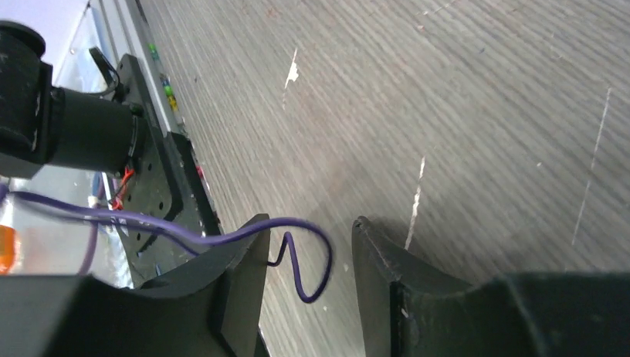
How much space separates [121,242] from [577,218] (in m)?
0.32

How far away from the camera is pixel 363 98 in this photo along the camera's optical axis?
162 mm

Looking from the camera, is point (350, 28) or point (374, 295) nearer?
point (374, 295)

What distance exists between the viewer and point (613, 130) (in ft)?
0.34

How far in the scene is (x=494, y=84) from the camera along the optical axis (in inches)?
4.93

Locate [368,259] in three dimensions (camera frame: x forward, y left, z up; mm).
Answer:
(103, -17, -25)

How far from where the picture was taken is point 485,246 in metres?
0.12

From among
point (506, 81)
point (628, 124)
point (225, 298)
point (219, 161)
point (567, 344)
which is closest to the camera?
point (567, 344)

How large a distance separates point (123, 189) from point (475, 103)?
0.925 ft

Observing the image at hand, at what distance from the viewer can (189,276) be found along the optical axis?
0.08 m

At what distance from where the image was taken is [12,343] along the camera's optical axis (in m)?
0.03

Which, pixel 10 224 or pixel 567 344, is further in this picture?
pixel 10 224

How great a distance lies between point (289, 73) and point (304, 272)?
0.11 meters

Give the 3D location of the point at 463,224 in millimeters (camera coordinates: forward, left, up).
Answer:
(125, -56, -17)

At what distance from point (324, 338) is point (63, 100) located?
0.25m

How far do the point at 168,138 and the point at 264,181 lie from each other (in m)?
0.12

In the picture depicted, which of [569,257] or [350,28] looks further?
[350,28]

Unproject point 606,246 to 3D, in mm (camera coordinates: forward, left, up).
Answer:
(99, -88, -21)

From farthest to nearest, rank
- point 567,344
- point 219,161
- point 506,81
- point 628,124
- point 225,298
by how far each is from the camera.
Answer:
point 219,161
point 506,81
point 628,124
point 225,298
point 567,344

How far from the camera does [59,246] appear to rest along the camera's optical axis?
1.355 feet

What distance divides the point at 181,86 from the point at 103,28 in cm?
24.2

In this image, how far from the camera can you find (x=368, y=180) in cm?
15.4

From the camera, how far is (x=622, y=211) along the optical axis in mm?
98
